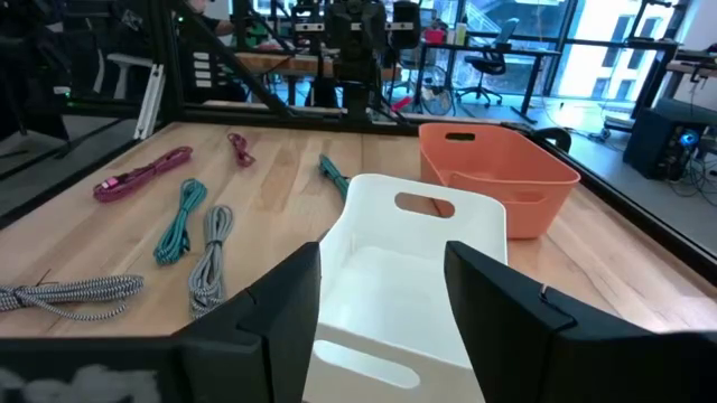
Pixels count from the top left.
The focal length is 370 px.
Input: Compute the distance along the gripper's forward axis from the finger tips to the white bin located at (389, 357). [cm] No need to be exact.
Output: Approx. 5 cm.
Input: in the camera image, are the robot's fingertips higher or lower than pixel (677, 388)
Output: Higher.
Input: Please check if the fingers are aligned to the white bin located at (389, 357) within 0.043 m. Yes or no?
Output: No.
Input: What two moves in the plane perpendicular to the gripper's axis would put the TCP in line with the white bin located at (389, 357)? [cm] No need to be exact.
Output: Right by 1 cm, down by 8 cm.
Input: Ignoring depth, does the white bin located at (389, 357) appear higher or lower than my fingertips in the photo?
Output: Lower.
